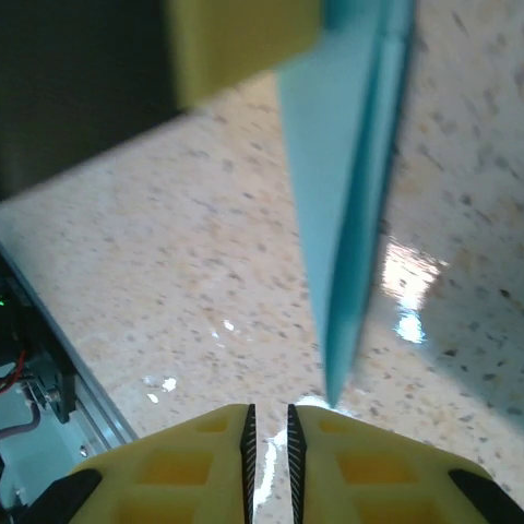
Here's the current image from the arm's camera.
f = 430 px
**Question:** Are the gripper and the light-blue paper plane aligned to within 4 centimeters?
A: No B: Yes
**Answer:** A

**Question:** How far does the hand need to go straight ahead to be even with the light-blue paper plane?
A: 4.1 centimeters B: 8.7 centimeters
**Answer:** A

